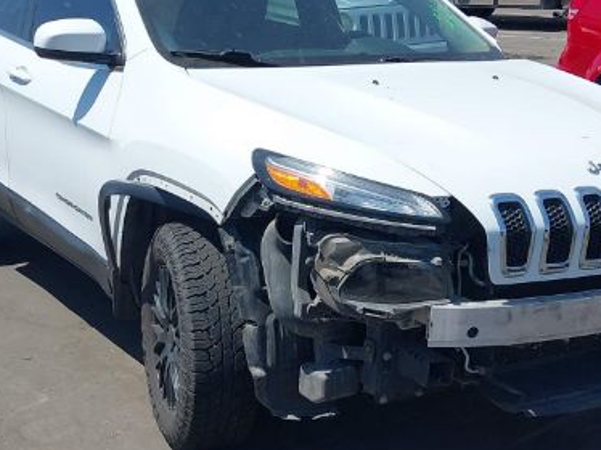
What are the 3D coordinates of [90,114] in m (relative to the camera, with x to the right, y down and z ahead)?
(-0.87, -0.46, 4.64)

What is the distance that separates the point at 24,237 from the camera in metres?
7.25

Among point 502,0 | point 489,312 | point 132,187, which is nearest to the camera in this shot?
point 489,312

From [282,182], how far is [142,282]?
110 cm

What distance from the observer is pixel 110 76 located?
15.0 feet

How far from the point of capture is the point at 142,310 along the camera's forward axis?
439 cm

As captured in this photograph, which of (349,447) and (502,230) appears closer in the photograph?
(502,230)

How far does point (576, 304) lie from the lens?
3604mm

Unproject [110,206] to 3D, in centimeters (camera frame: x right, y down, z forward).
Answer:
(-76, -7, 447)

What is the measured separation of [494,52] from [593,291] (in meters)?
1.82

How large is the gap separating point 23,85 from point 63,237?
80cm

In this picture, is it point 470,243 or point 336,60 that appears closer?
point 470,243

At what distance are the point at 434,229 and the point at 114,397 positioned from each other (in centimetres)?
192

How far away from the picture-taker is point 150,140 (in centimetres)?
419

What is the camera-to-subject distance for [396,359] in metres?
3.64

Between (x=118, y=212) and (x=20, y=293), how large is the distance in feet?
6.47

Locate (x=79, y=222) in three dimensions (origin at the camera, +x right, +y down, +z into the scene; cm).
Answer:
(-96, -1, 484)

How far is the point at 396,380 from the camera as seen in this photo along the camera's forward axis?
366 cm

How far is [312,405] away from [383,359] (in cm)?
36

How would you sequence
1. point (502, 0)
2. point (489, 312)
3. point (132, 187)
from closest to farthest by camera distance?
point (489, 312) → point (132, 187) → point (502, 0)

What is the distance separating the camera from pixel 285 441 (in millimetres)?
4375

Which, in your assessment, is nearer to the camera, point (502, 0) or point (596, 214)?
point (596, 214)

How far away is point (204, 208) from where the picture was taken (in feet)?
12.6
